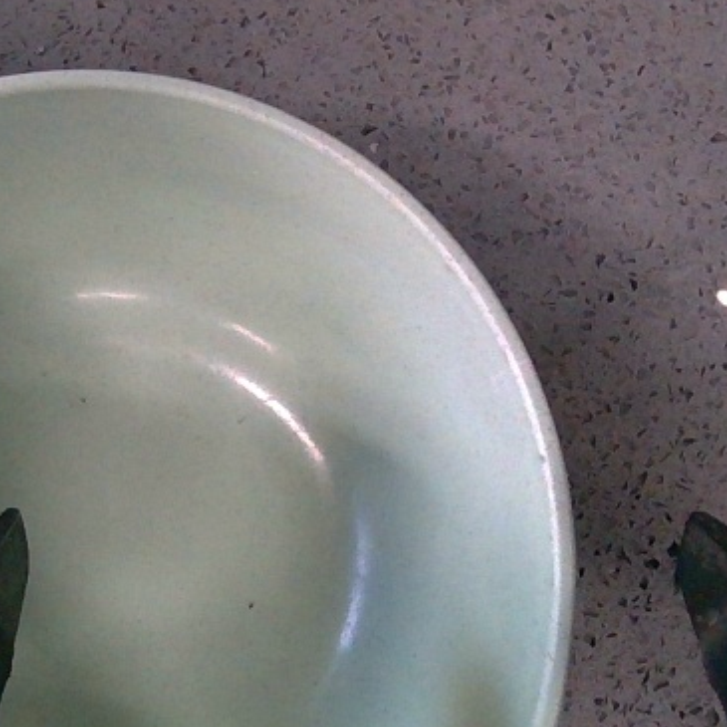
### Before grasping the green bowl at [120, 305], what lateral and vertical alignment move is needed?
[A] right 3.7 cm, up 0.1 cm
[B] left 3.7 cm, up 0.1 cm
[B] left 3.7 cm, up 0.1 cm

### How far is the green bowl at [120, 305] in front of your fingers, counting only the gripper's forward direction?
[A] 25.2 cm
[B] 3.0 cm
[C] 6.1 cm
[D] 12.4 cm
[C] 6.1 cm

